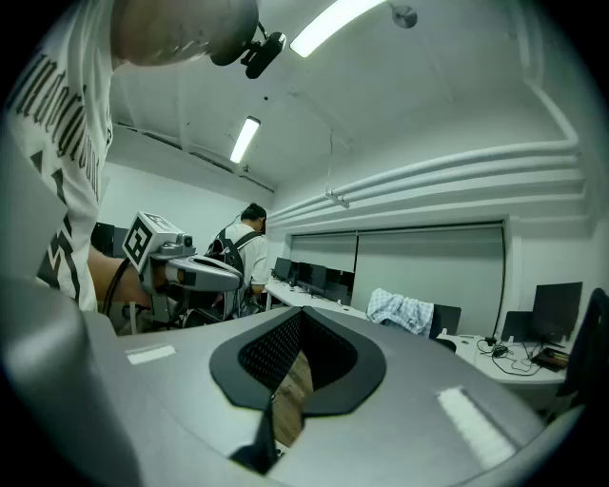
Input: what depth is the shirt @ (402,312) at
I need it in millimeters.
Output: 406 mm.
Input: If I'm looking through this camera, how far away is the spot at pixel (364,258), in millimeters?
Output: 1765 mm.
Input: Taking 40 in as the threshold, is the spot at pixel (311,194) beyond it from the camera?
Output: Yes.
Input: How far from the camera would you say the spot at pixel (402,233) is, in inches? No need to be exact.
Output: 57 in.
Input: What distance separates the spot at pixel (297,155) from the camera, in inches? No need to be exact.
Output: 95 in.
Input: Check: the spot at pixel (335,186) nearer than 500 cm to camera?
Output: Yes.
